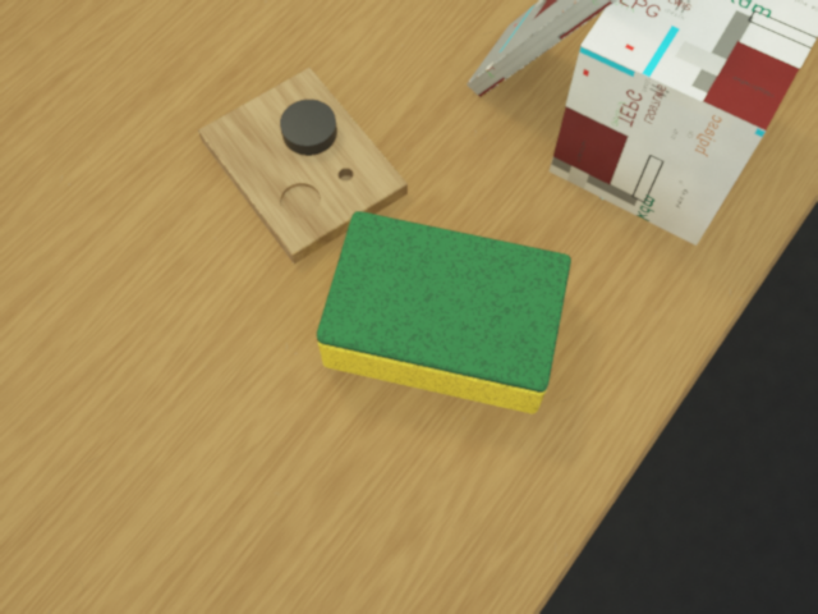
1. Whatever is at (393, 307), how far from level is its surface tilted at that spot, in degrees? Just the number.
0
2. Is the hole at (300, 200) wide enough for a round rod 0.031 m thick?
No.
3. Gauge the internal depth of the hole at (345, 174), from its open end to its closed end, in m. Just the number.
0.007
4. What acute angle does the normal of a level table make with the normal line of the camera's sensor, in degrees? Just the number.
24
